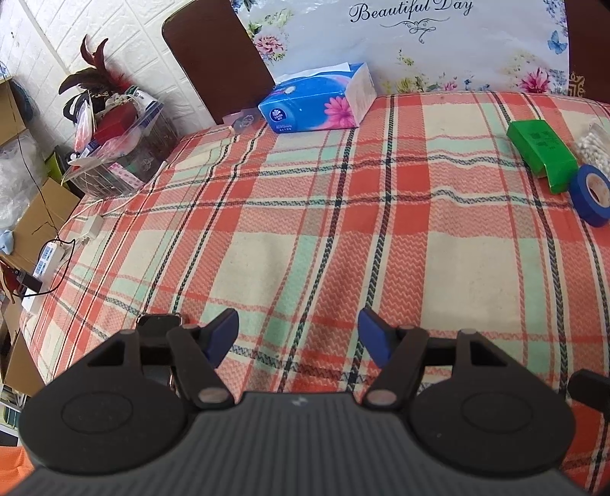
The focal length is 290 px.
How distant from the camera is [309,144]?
346 millimetres

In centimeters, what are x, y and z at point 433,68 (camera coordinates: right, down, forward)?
(19.4, -25.2, 31.1)

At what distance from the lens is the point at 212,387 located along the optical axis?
6.5 cm

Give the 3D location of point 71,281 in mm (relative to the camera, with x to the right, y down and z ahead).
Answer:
(-449, 69, 431)

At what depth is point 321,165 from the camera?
0.31 metres

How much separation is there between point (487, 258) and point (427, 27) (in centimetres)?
31.1

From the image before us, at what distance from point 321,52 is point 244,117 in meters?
0.18

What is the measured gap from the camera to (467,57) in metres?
0.28

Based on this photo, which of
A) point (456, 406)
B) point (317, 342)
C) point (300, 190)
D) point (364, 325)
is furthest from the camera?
point (300, 190)

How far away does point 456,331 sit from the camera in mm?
165

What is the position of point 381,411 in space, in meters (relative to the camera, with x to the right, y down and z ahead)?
(0.020, 0.039, 0.057)

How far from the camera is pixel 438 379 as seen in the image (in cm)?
14.6

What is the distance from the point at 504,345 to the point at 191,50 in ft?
1.91

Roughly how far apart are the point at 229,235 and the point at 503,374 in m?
0.29

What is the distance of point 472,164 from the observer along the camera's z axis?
0.23 metres

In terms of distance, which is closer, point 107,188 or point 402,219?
point 402,219

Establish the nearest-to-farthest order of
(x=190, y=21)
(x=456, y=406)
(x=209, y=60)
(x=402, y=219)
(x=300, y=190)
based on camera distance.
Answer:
(x=456, y=406) < (x=402, y=219) < (x=300, y=190) < (x=190, y=21) < (x=209, y=60)

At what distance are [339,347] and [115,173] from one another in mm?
507

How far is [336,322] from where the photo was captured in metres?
0.21

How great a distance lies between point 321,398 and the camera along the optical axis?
0.197ft

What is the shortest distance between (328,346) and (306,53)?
0.39 m

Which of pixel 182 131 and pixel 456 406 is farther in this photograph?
pixel 182 131

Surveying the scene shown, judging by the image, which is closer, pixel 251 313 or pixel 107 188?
pixel 251 313
